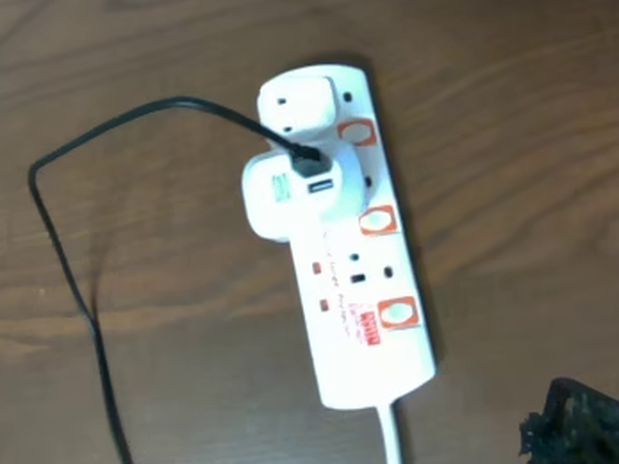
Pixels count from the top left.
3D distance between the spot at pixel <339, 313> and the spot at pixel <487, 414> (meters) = 0.100
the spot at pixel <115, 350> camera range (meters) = 0.393
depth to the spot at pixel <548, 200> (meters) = 0.351
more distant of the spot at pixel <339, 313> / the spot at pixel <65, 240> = spot at pixel <65, 240>
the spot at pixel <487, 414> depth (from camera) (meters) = 0.341
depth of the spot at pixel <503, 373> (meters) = 0.343
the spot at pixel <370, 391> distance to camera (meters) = 0.330
